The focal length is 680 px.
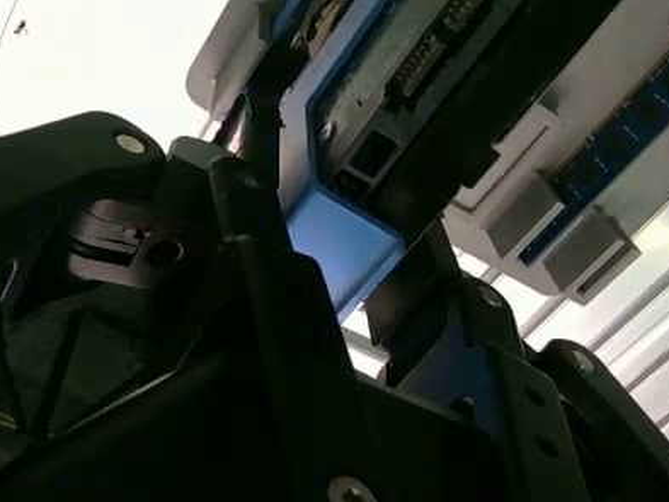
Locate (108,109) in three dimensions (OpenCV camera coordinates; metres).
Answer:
(-0.093, -0.058, 0.270)

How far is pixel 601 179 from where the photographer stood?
0.28 metres

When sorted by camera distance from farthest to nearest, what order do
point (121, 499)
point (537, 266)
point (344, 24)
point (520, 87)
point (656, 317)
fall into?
point (656, 317) > point (537, 266) > point (344, 24) > point (520, 87) > point (121, 499)

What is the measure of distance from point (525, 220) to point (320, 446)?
240 millimetres

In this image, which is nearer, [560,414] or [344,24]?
[560,414]

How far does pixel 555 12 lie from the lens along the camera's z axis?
0.350 ft

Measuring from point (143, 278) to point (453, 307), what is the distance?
5.2cm

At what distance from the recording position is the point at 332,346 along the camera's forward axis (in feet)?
0.27

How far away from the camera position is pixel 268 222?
0.10 meters

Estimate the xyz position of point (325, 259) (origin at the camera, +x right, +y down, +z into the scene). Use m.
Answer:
(-0.002, 0.001, 0.120)

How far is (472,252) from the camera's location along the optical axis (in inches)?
12.56

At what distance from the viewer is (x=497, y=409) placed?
91mm

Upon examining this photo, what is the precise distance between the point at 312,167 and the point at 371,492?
0.214 feet

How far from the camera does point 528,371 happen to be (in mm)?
100

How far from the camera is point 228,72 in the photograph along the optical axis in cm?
25.4

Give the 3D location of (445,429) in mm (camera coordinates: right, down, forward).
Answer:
(14, 23, 91)

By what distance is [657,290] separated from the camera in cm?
35.5

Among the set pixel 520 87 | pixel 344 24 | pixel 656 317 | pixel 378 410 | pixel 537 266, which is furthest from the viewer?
pixel 656 317

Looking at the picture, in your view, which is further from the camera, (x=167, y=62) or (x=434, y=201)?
(x=167, y=62)

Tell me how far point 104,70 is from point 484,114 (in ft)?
0.63

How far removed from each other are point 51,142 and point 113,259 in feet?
0.07

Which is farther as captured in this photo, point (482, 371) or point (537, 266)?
point (537, 266)

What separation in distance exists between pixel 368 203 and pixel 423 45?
29 mm
